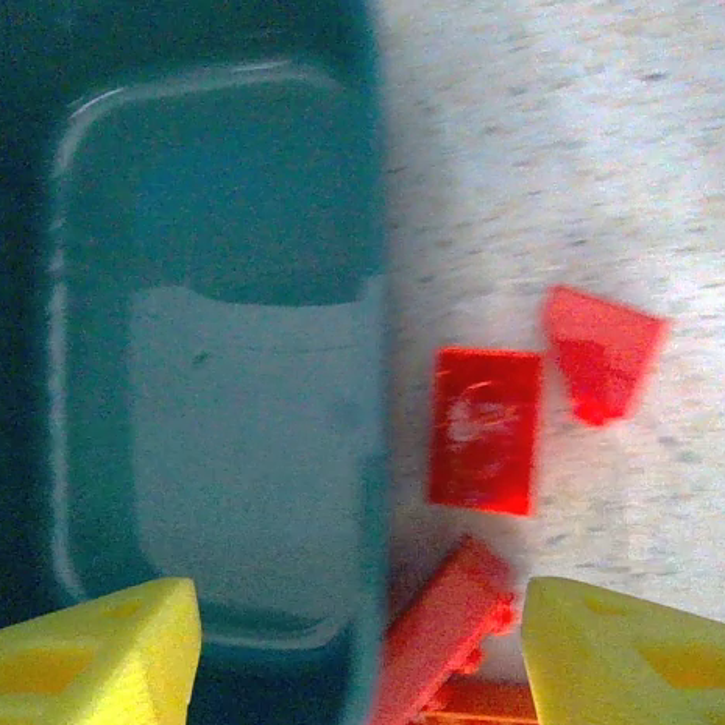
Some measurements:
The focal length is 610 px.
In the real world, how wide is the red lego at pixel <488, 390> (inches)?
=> 1.2 in.
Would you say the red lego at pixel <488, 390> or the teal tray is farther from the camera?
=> The teal tray.
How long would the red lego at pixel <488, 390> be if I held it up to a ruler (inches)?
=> 1.8 in.
